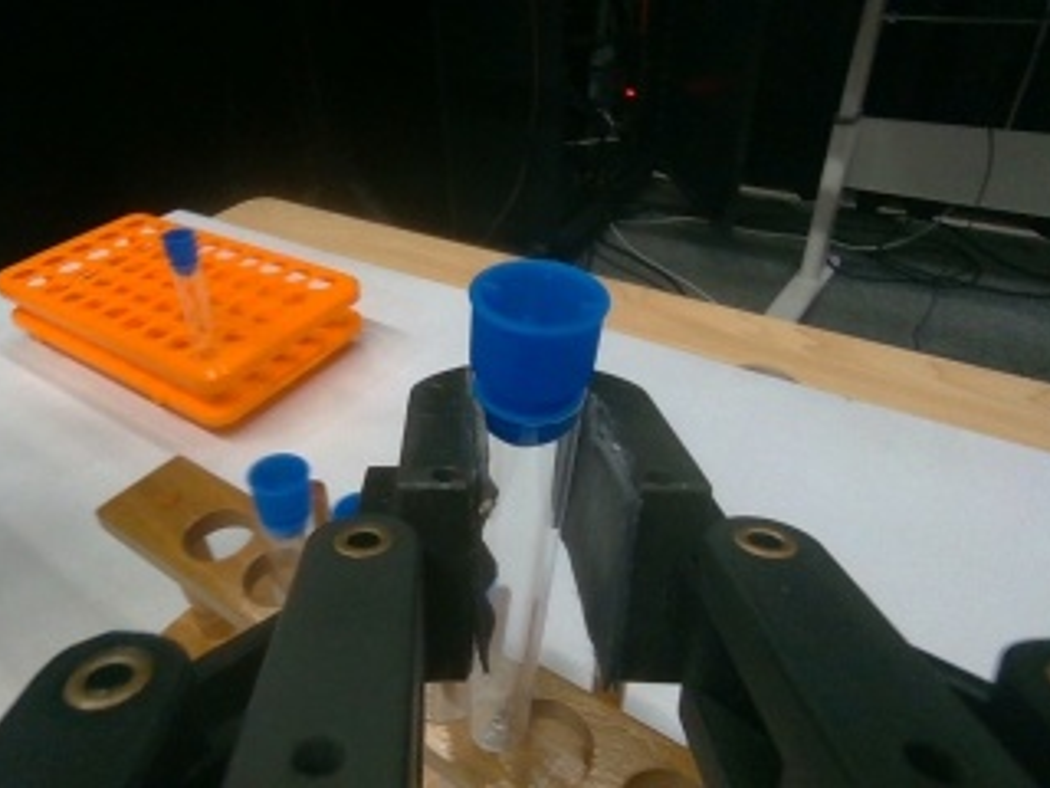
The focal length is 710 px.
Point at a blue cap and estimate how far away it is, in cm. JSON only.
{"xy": [543, 303], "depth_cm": 7.3}
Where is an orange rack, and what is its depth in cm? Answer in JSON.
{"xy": [93, 293], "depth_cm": 45.6}
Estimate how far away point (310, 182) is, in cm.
167.6
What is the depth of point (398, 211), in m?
1.816
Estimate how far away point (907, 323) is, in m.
1.500
